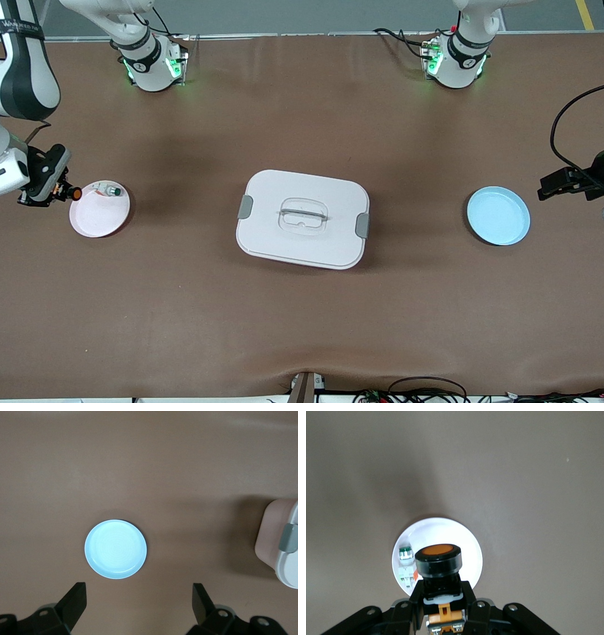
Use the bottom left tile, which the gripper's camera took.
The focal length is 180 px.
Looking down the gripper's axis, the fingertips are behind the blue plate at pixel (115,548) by 39 centimeters.
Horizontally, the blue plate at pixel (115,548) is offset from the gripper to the left.
